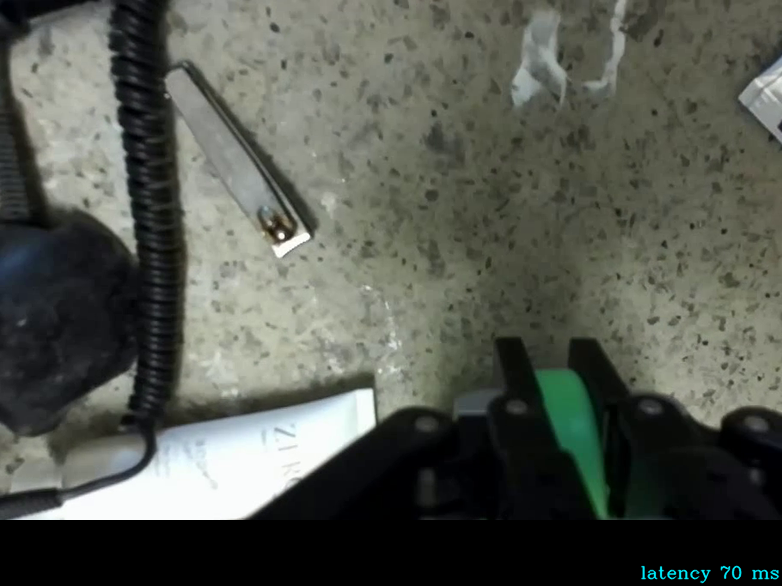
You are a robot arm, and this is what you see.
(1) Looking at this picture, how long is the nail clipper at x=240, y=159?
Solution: 5.8 cm.
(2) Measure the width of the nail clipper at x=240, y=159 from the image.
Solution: 1.2 cm.
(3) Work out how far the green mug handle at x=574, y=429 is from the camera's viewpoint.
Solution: 14.2 cm.
